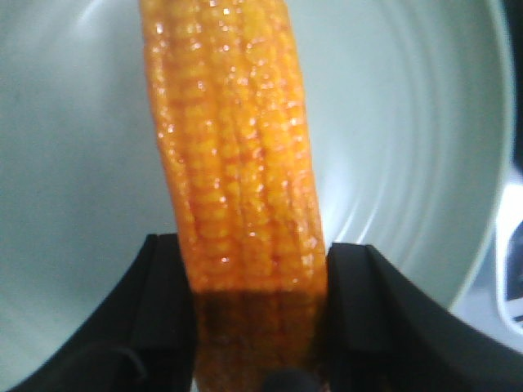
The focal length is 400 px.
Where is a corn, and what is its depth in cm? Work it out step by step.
Location: (224, 75)
Endpoints: (171, 198), (313, 180)
Apparent span = √((313 − 171)² + (198 − 180)²) = 143 px
Real span ≈ 3.3 cm
Depth = focal length × real span / apparent span = 400 × 3.3 / 143 = 9.2 cm
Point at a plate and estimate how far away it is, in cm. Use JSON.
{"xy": [409, 77], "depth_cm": 14.7}
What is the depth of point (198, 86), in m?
0.088
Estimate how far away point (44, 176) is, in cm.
13.1
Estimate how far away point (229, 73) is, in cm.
8.7
